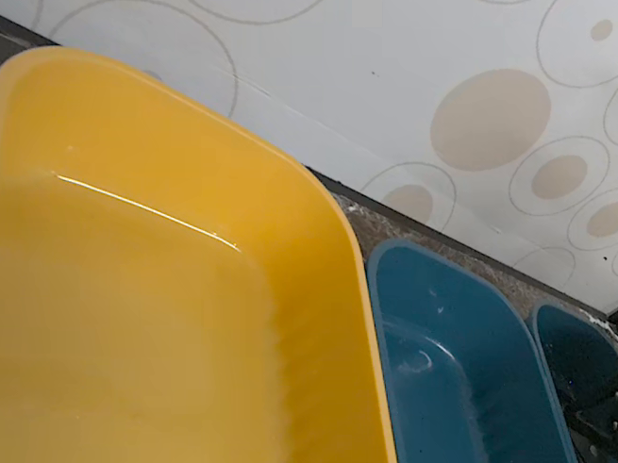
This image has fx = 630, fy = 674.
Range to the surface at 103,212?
35 centimeters
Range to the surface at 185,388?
32 centimeters
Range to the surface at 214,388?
33 centimeters
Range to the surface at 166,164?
35 centimeters
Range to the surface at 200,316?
35 centimeters
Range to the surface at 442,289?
42 centimeters
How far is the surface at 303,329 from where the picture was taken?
35 centimeters
